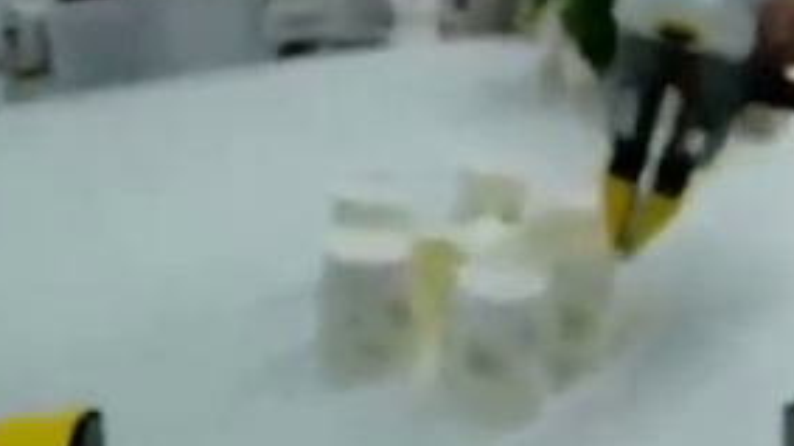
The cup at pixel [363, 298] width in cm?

5.3

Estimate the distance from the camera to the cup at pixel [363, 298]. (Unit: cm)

33.6

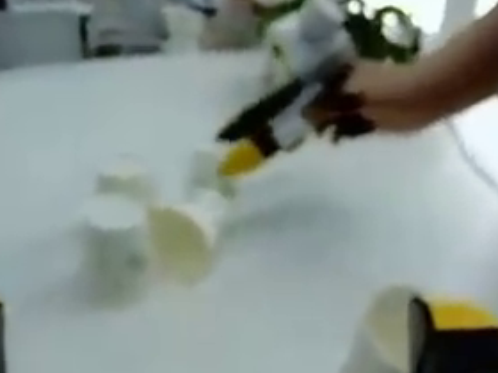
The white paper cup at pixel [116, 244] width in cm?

5.1

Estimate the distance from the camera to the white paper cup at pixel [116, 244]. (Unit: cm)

27.6

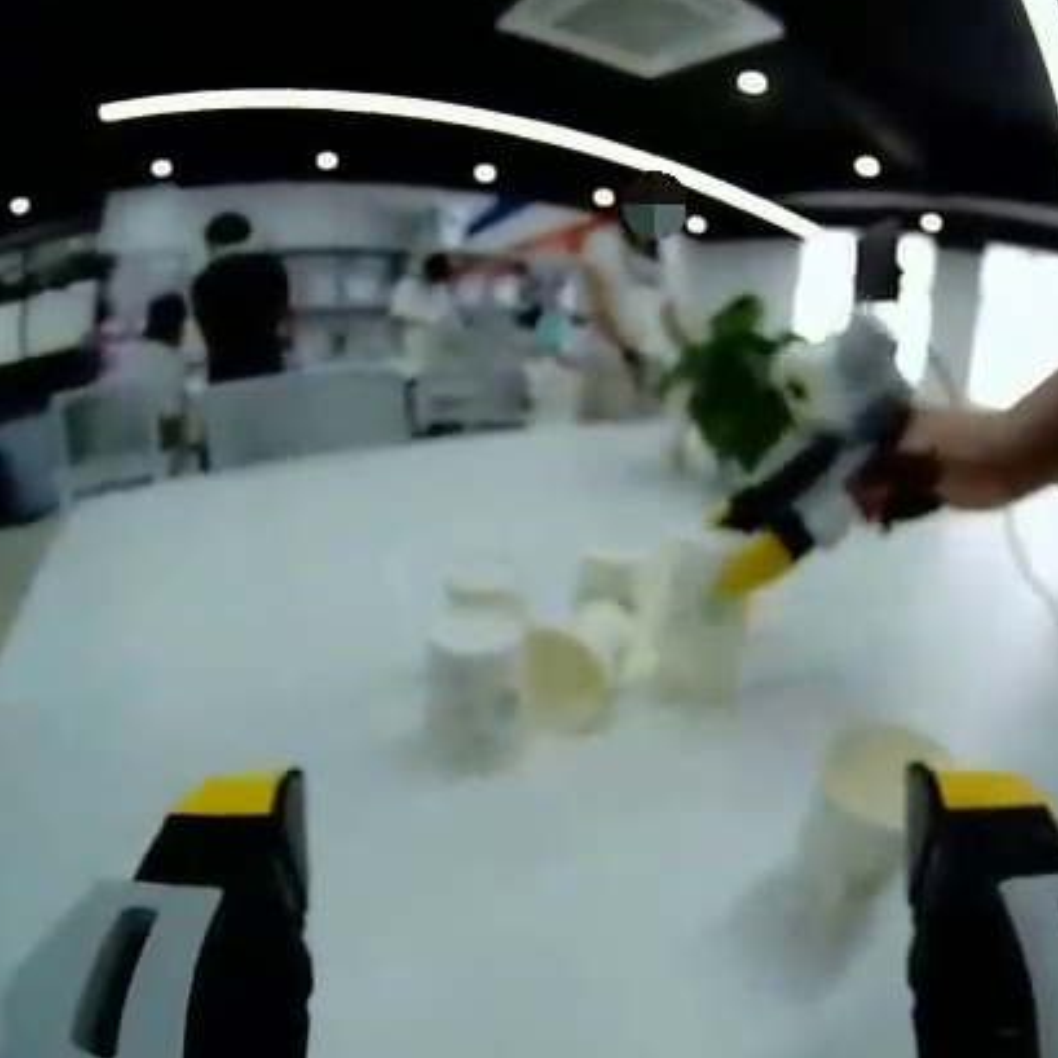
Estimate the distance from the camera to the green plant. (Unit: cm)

79.5

